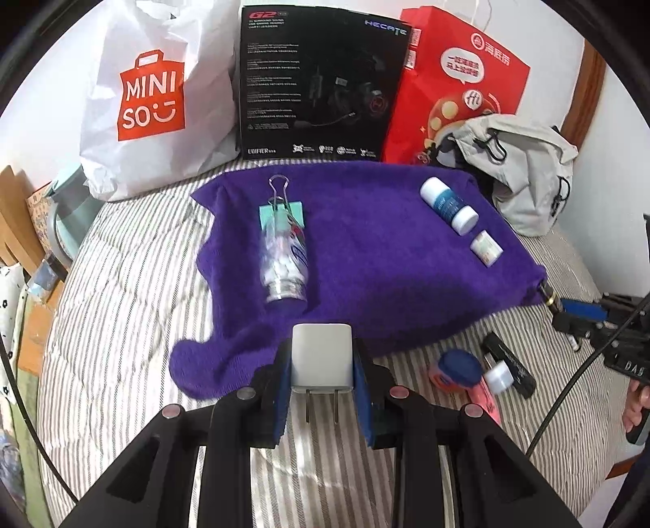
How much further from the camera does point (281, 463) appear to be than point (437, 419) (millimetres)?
65 mm
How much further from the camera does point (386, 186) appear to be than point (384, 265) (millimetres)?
65 mm
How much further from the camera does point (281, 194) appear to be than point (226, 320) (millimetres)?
113 mm
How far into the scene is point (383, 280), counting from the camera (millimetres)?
217 mm
